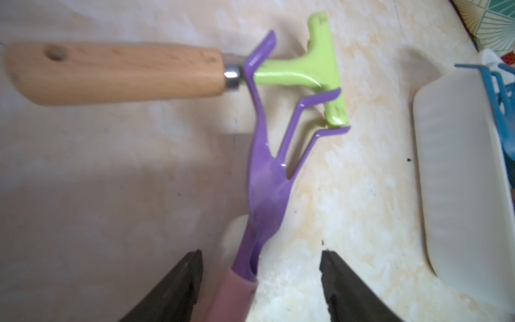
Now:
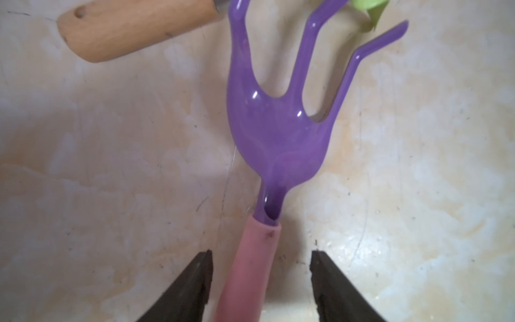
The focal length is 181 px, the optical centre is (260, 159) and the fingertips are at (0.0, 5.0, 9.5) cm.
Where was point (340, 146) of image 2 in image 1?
[307, 215]
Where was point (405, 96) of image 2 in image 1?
[344, 177]
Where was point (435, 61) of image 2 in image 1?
[358, 154]
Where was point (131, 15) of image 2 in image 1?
[134, 77]
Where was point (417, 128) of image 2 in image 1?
[351, 201]
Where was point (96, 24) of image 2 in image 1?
[79, 74]
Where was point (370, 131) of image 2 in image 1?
[325, 203]
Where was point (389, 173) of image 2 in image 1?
[337, 235]
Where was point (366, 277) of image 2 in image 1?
out of view
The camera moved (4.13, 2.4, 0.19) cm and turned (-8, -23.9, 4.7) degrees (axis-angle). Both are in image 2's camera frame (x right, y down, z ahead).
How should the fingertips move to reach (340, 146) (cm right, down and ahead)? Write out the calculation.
Same point in image 1: (307, 215)
Lens distortion: small
With the camera's turn undone = (307, 215) rotated by (8, 23.9, -4.7) degrees = (405, 189)
Shift in x = 405 − 340 = 65 px
Pixels from centre = 405 − 260 = 145 px
Depth = (focal length × move right − pixels from centre × move ahead) ÷ shift = (181 × 4.13 − 145 × 0.19) ÷ 65 = (747.53 − 27.55) ÷ 65 = 719.98 ÷ 65 = 11.1 cm
Right of the camera = (x − centre x) × depth ÷ focal length = (340 − 260) × 11.1 ÷ 181 = 4.9 cm
Down from the camera = (y − centre y) × depth ÷ focal length = (146 − 159) × 11.1 ÷ 181 = -0.8 cm
From the fingertips = (right, down, depth) − fingertips = (4.9, -0.8, 11.1) − (0.0, 5.0, 9.5) = (4.9, -5.8, 1.6) cm
If I closed now, would that point be between the fingertips? no
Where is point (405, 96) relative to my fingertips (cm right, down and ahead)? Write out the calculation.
Same point in image 1: (344, 177)
Lens distortion: small
With the camera's turn undone = (344, 177) rotated by (8, 23.9, -4.7) degrees = (467, 140)
Shift in x = 467 − 405 = 62 px
Pixels from centre = 467 − 260 = 207 px
Depth = (focal length × move right − pixels from centre × move ahead) ÷ shift = (181 × 4.13 − 207 × 0.19) ÷ 62 = (747.53 − 39.33) ÷ 62 = 708.2 ÷ 62 = 11.4 cm
Right of the camera ≈ 9.2 cm
Down from the camera ≈ -3.7 cm
From the fingertips = (right, down, depth) − fingertips = (9.2, -3.7, 11.4) − (0.0, 5.0, 9.5) = (9.2, -8.7, 1.9) cm
If I closed now, would that point be between the fingertips? no
